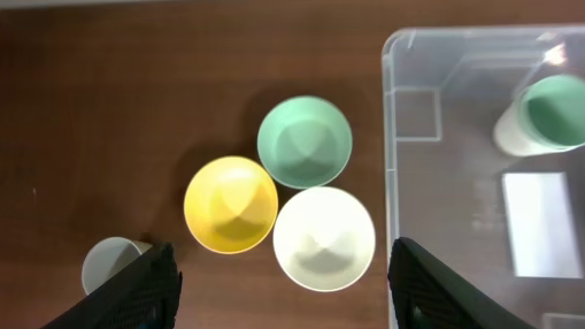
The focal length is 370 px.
**Question:** In a top-to-bottom list of what's in the photo, would the green cup @ x=303, y=139 be placed after the white cup @ x=115, y=252? Format: JSON
**Answer:** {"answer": "no"}

**Question:** Does dragging the white cup @ x=115, y=252 leftward take it away from the middle of the image? Format: JSON
**Answer:** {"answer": "yes"}

**Question:** Sweeping the white cup @ x=115, y=252 closer to the green cup @ x=303, y=139: fingers go on which side of the white cup @ x=115, y=252, left or right, in the camera view? Format: JSON
**Answer:** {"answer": "left"}

